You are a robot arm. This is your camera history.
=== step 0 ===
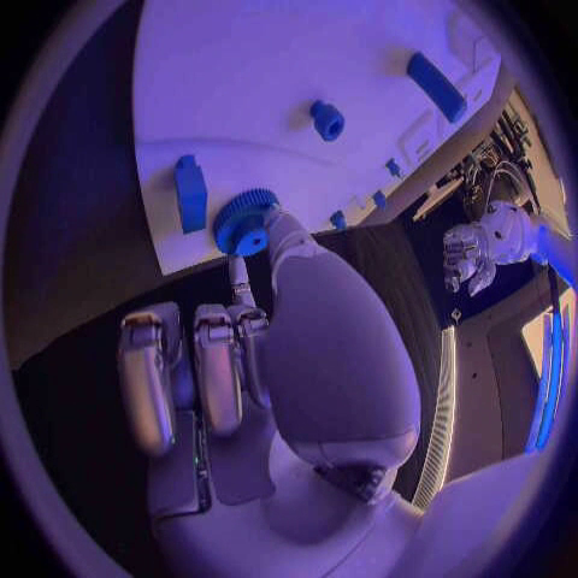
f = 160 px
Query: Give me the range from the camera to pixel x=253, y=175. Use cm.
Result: 9.5 cm
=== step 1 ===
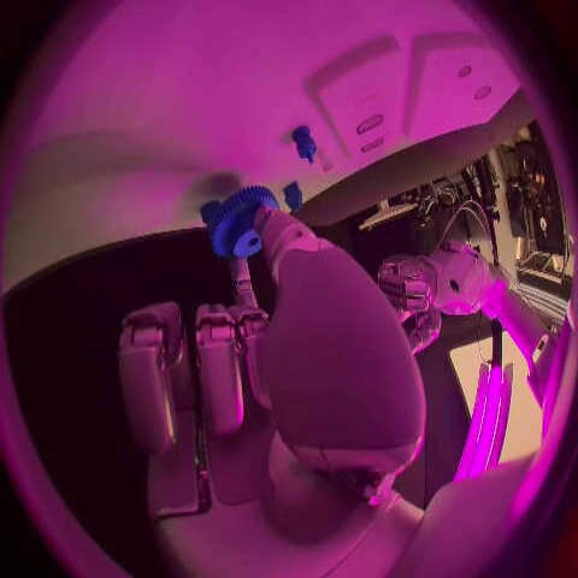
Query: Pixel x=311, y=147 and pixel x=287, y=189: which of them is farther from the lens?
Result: pixel x=287, y=189
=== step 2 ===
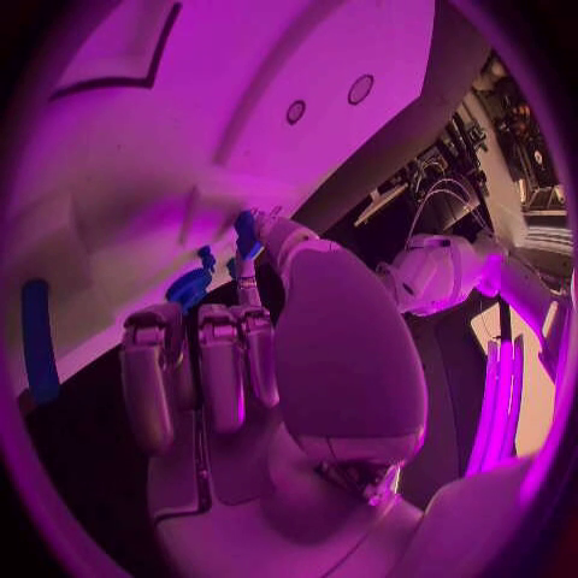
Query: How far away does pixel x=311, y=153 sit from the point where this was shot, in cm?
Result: 11.4 cm
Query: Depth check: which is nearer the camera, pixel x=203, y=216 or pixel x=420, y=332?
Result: pixel x=203, y=216
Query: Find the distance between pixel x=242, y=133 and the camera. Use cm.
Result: 6.5 cm
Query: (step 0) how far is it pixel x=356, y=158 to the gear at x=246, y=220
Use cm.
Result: 11.4 cm
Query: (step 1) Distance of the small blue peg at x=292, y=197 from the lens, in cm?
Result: 17.5 cm
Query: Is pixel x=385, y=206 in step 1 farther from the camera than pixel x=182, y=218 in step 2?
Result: yep
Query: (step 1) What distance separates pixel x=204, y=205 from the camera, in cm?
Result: 13.4 cm
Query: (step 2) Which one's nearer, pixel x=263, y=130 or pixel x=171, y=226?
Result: pixel x=263, y=130
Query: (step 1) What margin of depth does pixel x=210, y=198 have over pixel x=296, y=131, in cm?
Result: 3.7 cm
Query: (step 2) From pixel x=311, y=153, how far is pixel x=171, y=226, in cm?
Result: 11.5 cm
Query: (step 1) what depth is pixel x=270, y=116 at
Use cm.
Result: 7.4 cm
